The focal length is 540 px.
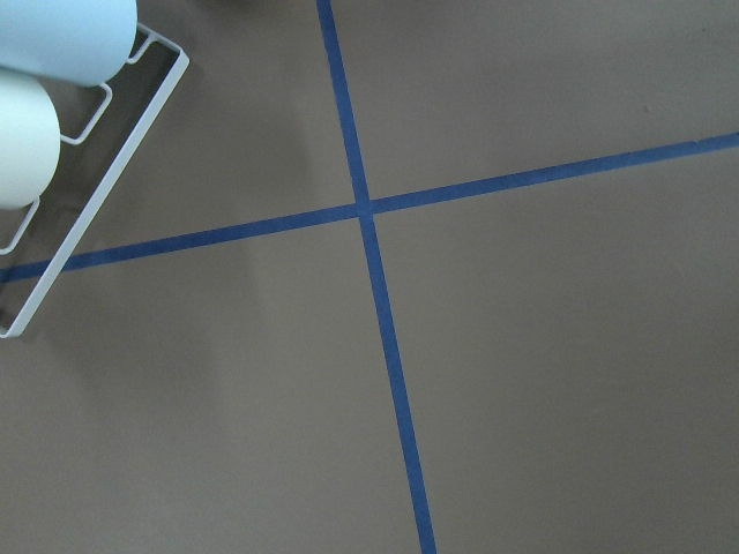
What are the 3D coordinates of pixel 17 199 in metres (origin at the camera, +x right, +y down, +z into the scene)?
(-0.179, -0.041, 0.273)

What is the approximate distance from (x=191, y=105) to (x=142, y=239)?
9.7cm

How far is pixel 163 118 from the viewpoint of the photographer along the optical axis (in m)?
0.367

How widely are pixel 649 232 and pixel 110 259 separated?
366 millimetres

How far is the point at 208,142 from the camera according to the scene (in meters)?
0.366

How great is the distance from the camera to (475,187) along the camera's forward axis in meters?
0.367

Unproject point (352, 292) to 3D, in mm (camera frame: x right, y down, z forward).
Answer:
(-12, 8, 363)

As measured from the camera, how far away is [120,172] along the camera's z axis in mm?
363

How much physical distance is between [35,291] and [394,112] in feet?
0.870

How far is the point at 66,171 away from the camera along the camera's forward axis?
362mm

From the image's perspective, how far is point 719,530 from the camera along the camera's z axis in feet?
1.177

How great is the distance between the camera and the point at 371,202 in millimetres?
366

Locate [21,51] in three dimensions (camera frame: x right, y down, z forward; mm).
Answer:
(-160, -105, 245)

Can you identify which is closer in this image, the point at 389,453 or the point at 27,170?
the point at 27,170

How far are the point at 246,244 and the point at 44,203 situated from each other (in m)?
0.139

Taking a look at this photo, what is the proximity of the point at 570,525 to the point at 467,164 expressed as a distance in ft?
0.829

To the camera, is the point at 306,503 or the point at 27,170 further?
the point at 306,503

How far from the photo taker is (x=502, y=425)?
1.181 ft

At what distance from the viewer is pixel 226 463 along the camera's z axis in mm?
357

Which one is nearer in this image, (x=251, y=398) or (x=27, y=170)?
(x=27, y=170)

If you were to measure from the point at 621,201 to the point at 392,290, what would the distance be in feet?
0.554
